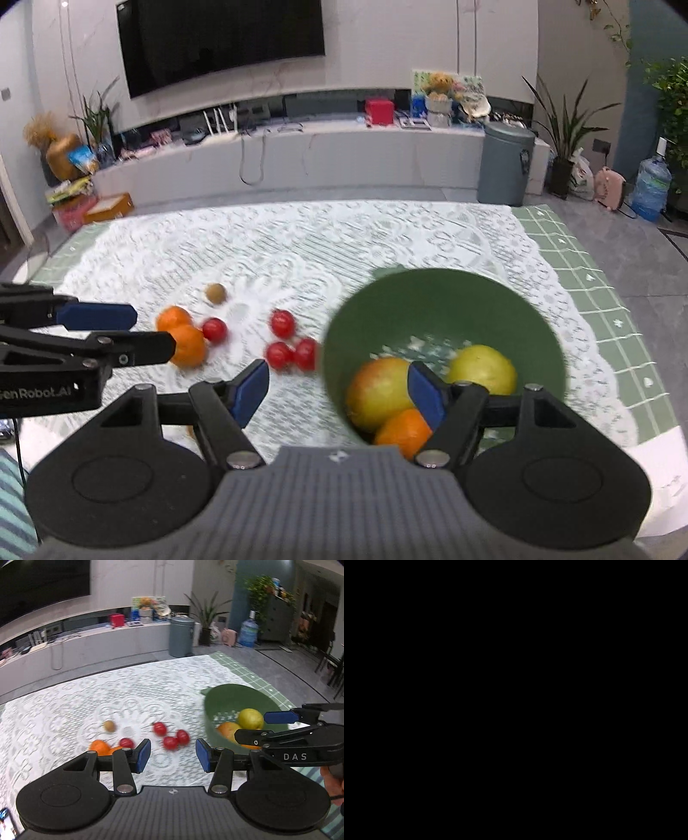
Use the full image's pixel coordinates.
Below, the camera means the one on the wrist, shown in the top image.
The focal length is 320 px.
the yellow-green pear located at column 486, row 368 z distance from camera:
23.3 centimetres
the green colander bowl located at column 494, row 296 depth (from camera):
27.9 centimetres
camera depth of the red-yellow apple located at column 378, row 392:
23.3 centimetres
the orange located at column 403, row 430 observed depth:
19.8 centimetres
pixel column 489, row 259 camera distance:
43.8 centimetres
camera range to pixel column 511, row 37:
116.6 centimetres
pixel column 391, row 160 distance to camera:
151.3 centimetres
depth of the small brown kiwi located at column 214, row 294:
39.1 centimetres
